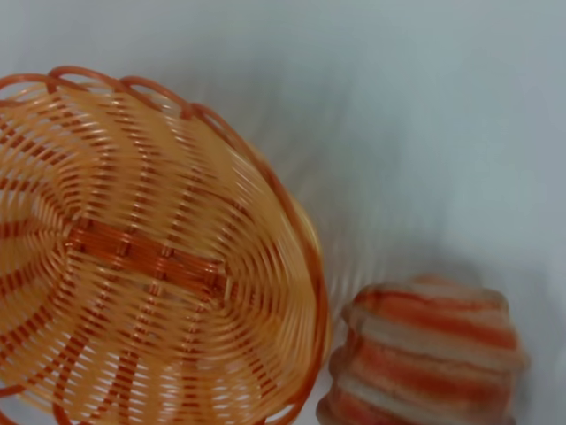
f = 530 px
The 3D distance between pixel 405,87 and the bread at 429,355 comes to 9.9 cm.
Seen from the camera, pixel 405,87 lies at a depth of 20.4 cm.
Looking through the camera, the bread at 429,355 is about 16.8 cm away.
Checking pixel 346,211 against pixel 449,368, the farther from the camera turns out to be pixel 346,211.
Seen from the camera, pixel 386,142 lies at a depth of 20.5 cm.
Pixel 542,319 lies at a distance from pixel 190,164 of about 14.3 cm.
